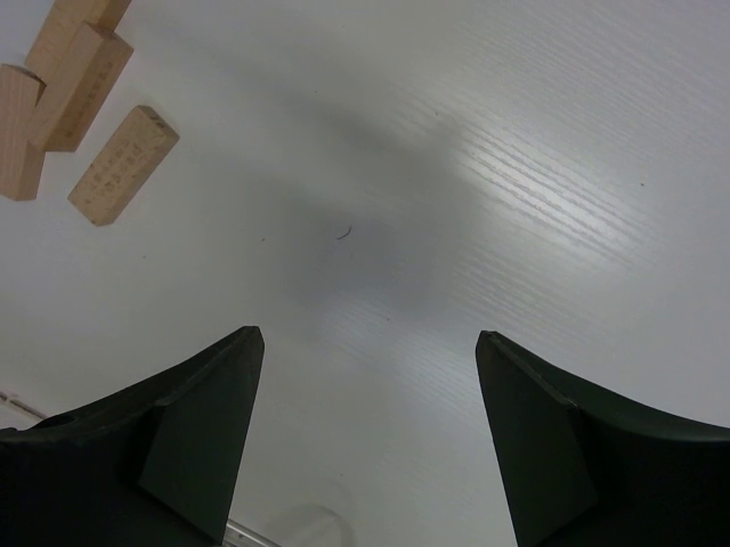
Prompt: Give the depth of the spot at pixel (x=110, y=476) relative to the camera. Answer in mm.
Response: Around 65 millimetres

Prompt: Taking depth into account, what's the distance between the spot at pixel (x=156, y=302) and the spot at pixel (x=424, y=310)? Answer in mm.
Response: Around 173 millimetres

Prompt: Estimate the distance between the camera and the spot at pixel (x=424, y=310). Answer in mm.
Response: Around 268 millimetres

